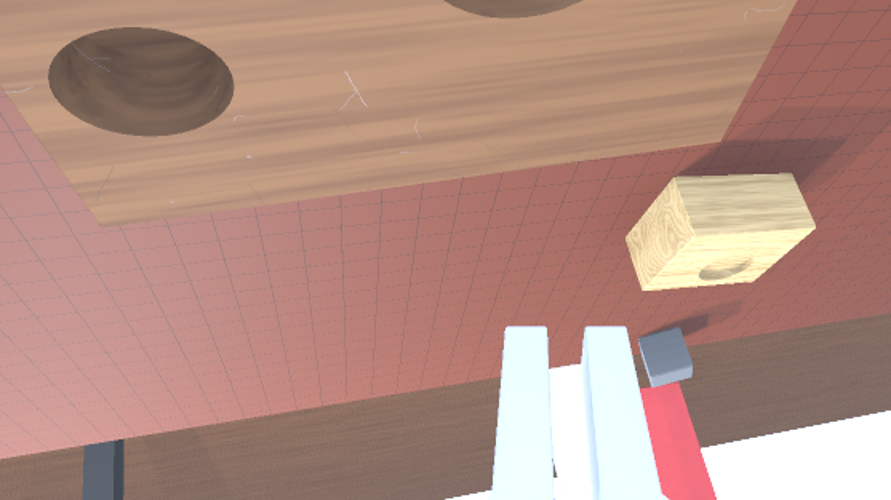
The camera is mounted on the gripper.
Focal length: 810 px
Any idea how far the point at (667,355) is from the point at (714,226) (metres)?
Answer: about 0.208 m
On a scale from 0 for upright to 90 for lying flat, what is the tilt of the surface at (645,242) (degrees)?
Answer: about 0°
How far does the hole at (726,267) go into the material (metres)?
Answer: about 0.004 m
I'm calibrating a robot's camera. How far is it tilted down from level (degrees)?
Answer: about 27°
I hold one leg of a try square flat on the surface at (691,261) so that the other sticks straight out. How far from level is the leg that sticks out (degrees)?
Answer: about 89°
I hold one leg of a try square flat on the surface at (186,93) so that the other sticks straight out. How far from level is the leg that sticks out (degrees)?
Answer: about 0°
